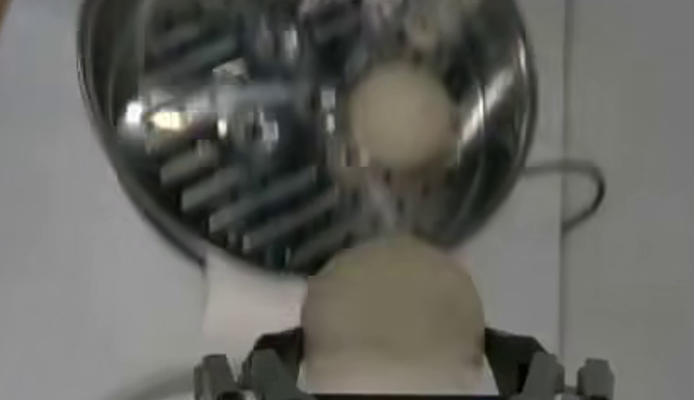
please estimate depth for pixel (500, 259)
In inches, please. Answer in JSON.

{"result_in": 23.2}

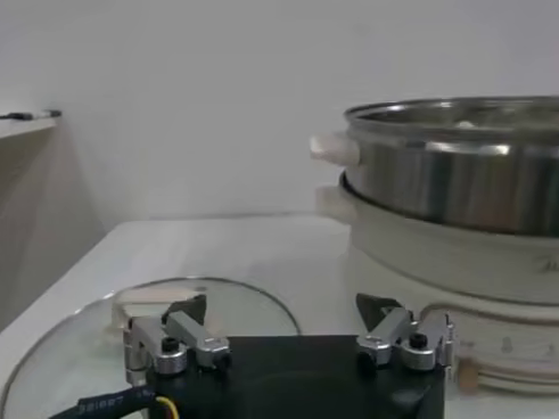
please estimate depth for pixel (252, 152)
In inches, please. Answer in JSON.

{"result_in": 27.4}

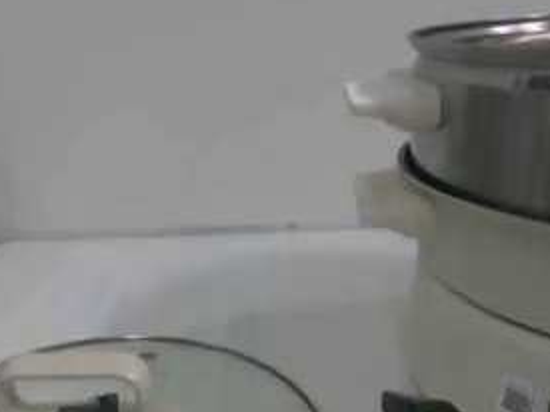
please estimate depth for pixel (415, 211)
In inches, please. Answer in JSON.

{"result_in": 14.5}

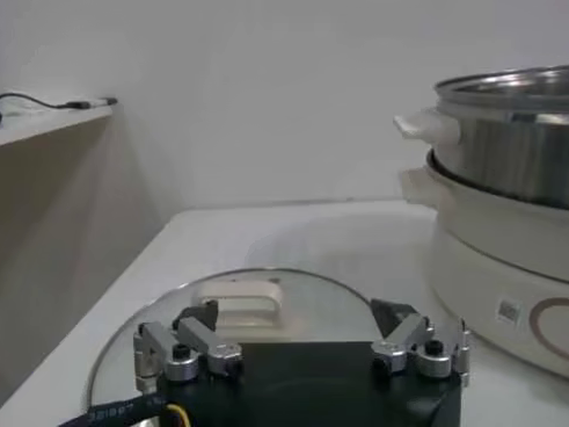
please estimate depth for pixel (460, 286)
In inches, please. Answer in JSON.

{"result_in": 14.1}

